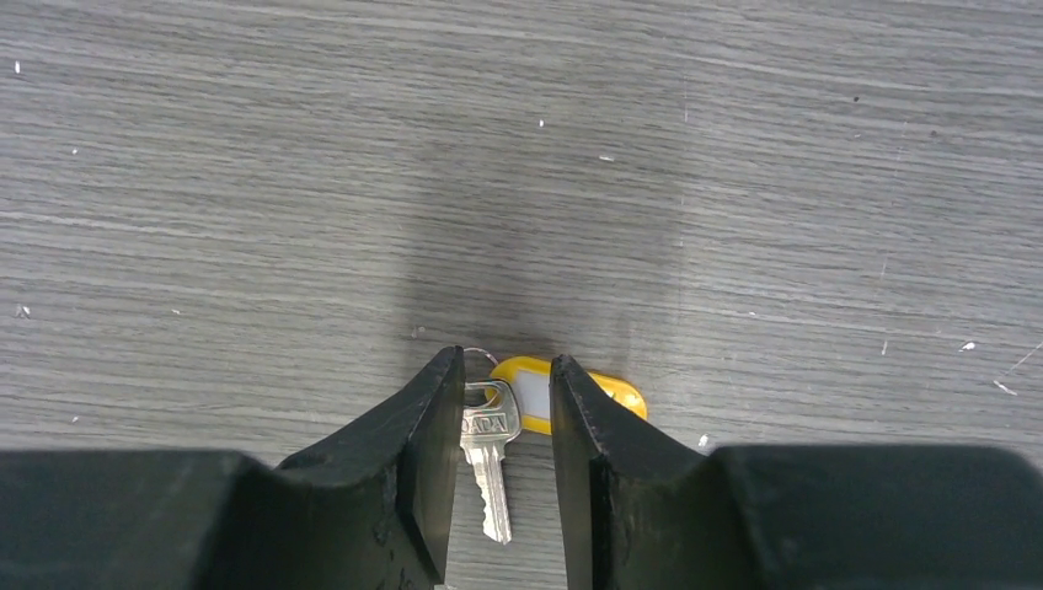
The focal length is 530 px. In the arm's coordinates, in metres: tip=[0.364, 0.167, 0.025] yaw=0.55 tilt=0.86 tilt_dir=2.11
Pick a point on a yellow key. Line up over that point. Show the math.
Yellow key: pixel (523, 371)
Going straight down, the gripper lands at: (504, 361)
Gap right in the picture ≈ 0.005 m
Gap up in the picture ≈ -0.003 m
Picture right, in the arm's axes = (cos(yaw), sin(yaw)) = (cos(0.55), sin(0.55)) = (0.853, 0.523)
Picture up, in the arm's axes = (-sin(yaw), cos(yaw)) = (-0.523, 0.853)
Move = gap right × picture right + gap up × picture up = 0.005 × (0.853, 0.523) + (-0.003) × (-0.523, 0.853) = (0.006, 0.000) m
Goal = tip + move = (0.364, 0.167) + (0.006, 0.000) = (0.370, 0.167) m
Length of the move = √(0.006² + 0.000²) = 0.006 m
Lined up already (within 0.02 m)? 0.006 < 0.02, so yes
